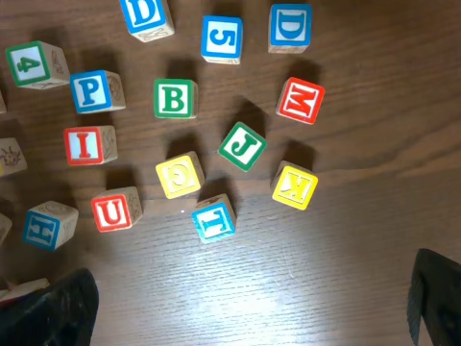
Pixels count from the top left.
<question>Turning the picture a quarter turn counterclockwise, is the yellow block at <297, 182> then above or below the blue-framed block at <209, 18>?</question>
<answer>above</answer>
<question>If the blue-framed block at <209, 18> is towed to the left on screen, is it being pulled toward the yellow block at <297, 182>?</question>
<answer>no</answer>
